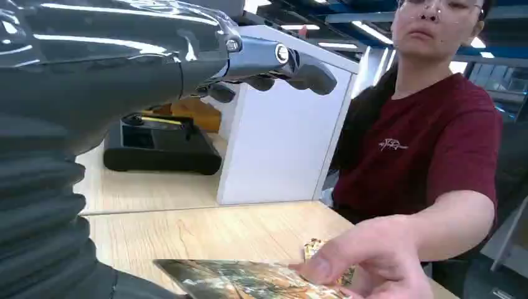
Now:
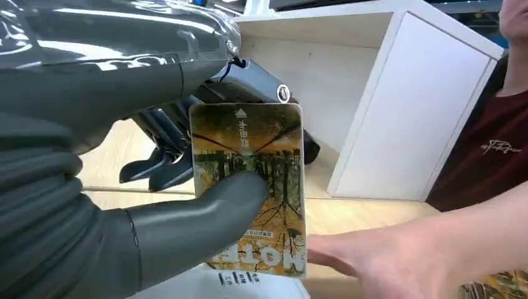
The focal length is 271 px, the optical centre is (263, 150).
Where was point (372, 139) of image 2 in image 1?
[250, 149]
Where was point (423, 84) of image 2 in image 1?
[292, 97]
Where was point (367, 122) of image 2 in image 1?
[242, 135]
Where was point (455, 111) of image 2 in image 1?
[330, 118]
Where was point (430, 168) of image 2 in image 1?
[317, 169]
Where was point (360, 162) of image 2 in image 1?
[242, 170]
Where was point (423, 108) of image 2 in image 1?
[297, 117]
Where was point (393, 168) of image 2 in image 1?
[279, 173]
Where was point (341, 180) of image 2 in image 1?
[227, 189]
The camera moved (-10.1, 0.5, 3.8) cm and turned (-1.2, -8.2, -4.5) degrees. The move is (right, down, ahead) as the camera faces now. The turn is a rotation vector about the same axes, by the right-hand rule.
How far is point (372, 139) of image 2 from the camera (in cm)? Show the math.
Same point in image 1: (250, 149)
Lens distortion: small
Corrected for the turn = (250, 149) rotated by (1.2, 8.2, 4.5) degrees = (289, 144)
Shift in x = 289 - 372 = -83 px
Pixels from centre = 289 - 263 = 26 px
Depth = (focal length * move right - pixels from centre * move ahead) / shift = (271 * (-10.1) - 26 * 3.8) / (-83) = (-2737.1 - 98.8) / (-83) = -2835.9 / (-83) = 34.2 cm
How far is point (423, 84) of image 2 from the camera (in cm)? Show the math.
Same point in image 1: (292, 97)
Lens distortion: small
Corrected for the turn = (292, 97) rotated by (1.2, 8.2, 4.5) degrees = (337, 94)
Shift in x = 337 - 423 = -86 px
Pixels from centre = 337 - 263 = 74 px
Depth = (focal length * move right - pixels from centre * move ahead) / shift = (271 * (-10.1) - 74 * 3.8) / (-86) = (-2737.1 - 281.2) / (-86) = -3018.3 / (-86) = 35.1 cm
